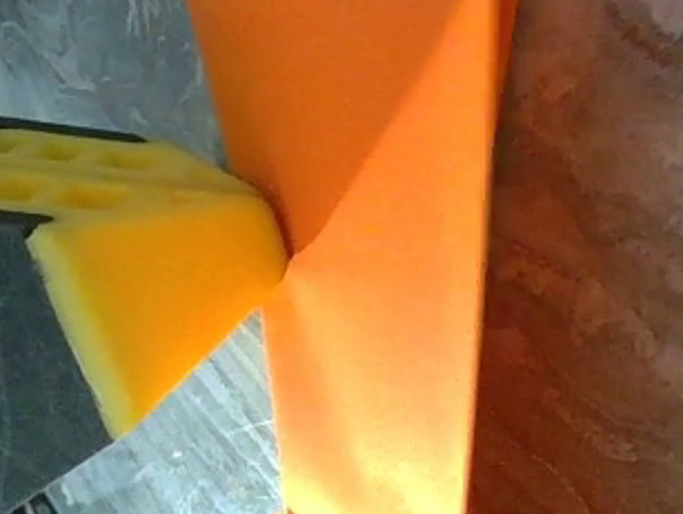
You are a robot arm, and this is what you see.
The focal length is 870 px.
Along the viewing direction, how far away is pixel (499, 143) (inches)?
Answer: Roughly 3.8 in from the viewpoint.
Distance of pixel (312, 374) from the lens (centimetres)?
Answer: 15.0 cm from the camera.
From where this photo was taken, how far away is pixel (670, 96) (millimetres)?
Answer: Roughly 76 mm from the viewpoint.
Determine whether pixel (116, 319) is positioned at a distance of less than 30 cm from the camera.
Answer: yes
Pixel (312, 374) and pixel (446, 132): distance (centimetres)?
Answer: Estimated: 6.2 cm.
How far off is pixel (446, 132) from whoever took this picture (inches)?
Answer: Around 4.0 in.
